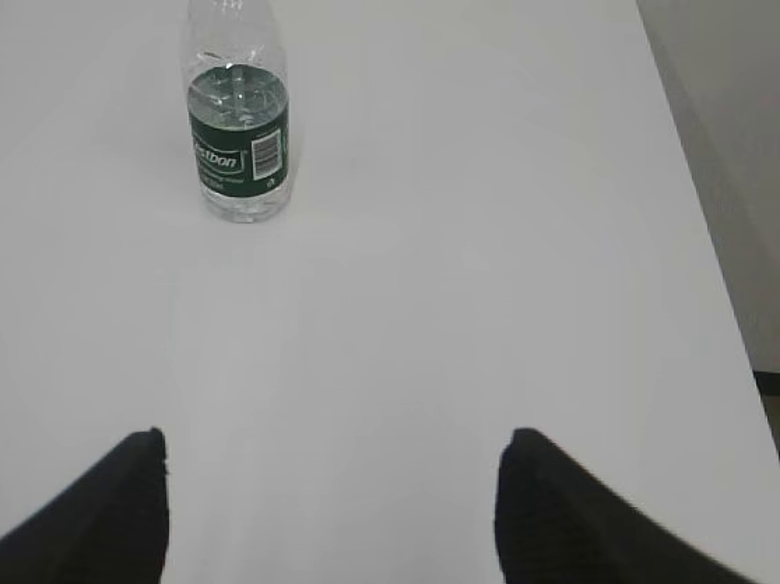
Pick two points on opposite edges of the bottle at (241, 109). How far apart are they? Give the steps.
Real span ≈ 5.7 cm
Endpoints: (188, 114), (288, 106)
Span in the image = √((288 - 188)² + (114 - 106)²) = 100 px
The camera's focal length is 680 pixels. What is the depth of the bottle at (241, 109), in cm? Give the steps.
Depth = focal length × real span / span in the image = 680 × 5.7 / 100 = 38.8 cm
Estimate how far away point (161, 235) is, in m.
0.44
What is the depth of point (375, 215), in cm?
46.1
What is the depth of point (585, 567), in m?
0.08
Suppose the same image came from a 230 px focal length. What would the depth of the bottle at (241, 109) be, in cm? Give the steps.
Depth = focal length × real span / span in the image = 230 × 5.7 / 100 = 13.1 cm
